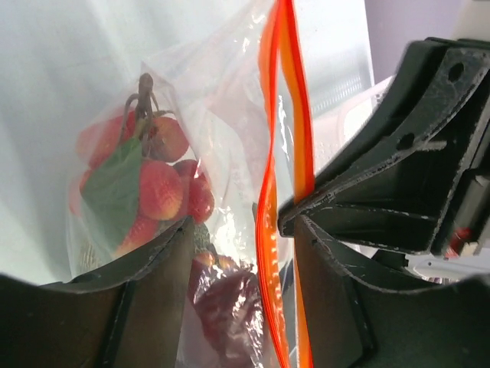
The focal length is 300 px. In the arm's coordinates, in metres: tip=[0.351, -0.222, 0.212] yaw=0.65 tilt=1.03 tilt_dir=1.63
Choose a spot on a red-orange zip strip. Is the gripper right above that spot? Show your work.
Red-orange zip strip: pixel (283, 34)
Going straight down, the gripper lands at: (107, 191)
Error right in the picture ~ 0.019 m
Error up in the picture ~ 0.092 m
Picture right, in the arm's axes = (cos(yaw), sin(yaw)) = (cos(0.65), sin(0.65)) = (0.796, 0.605)
Picture up, in the arm's axes = (-sin(yaw), cos(yaw)) = (-0.605, 0.796)
Move = error right * picture right + error up * picture up = 0.019 * (0.796, 0.605) + 0.092 * (-0.605, 0.796) = (-0.041, 0.085) m
Goal = tip + move = (0.351, -0.222) + (-0.041, 0.085) = (0.310, -0.137) m
Distance to move = sqrt((-0.041)**2 + 0.085**2) = 0.094 m
Lined up (within 0.02 m)? 0.094 >= 0.02, so no
